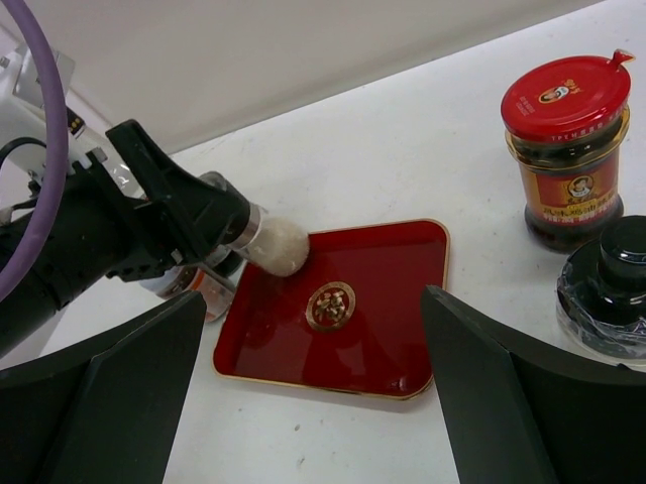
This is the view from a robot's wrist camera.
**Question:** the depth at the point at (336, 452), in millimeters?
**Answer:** Around 314 mm.

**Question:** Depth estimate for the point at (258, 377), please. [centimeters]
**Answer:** I'd estimate 39.3 cm.

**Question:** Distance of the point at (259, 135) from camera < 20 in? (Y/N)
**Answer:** N

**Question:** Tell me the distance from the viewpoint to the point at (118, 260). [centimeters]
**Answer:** The camera is 26.0 cm from the point at (118, 260).

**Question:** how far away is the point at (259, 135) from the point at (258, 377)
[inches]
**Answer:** About 17.1 in apart.

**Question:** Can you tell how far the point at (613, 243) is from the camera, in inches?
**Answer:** I'd estimate 6.3 in.

